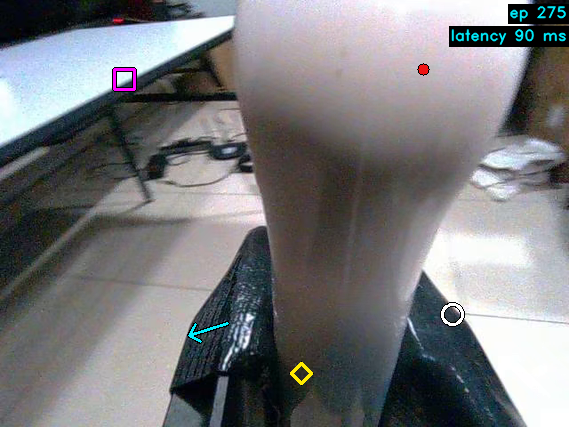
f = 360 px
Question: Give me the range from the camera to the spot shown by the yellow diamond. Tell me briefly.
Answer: Roughly 58 mm.

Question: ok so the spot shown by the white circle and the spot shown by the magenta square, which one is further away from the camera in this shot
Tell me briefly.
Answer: I think the spot shown by the magenta square.

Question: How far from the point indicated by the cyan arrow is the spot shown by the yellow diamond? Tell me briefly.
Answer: Close to 20 mm.

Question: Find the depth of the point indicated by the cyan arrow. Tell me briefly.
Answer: The depth is 62 mm.

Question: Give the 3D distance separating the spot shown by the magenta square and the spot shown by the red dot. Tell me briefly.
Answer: Roughly 614 mm in a straight line.

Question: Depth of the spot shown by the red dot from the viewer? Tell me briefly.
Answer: 45 mm or so.

